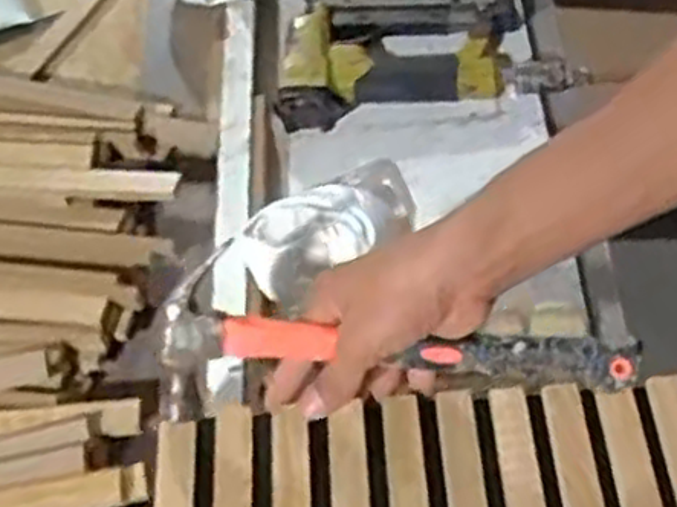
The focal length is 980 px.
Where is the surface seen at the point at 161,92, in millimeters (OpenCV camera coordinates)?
(-153, -140, 855)

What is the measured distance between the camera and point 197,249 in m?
0.754

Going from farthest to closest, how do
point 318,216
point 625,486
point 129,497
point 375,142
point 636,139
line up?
point 375,142
point 318,216
point 129,497
point 625,486
point 636,139

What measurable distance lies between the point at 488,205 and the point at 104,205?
1.144 feet

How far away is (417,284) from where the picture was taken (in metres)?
0.492

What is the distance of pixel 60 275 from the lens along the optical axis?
2.348ft

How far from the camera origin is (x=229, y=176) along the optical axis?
722mm

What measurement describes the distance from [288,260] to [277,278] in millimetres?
14

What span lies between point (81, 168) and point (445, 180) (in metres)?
0.274

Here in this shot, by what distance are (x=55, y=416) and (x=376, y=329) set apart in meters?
0.259

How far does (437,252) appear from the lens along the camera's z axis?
495 mm

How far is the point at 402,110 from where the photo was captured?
780 millimetres

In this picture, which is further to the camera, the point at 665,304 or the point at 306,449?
the point at 665,304

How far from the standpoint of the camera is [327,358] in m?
0.550

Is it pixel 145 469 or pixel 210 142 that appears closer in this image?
pixel 145 469

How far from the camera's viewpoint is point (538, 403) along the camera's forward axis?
58.0cm

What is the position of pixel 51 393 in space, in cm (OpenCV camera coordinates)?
(-19.1, 9.2, 67.7)

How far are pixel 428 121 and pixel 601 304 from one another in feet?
0.662

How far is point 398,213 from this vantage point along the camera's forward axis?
71.7 cm

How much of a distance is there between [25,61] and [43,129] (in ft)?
0.463

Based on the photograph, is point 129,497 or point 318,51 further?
point 318,51

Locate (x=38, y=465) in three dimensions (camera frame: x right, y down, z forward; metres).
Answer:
(-0.184, 0.130, 0.629)

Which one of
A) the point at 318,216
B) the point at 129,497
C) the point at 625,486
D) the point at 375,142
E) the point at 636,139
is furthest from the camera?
the point at 375,142
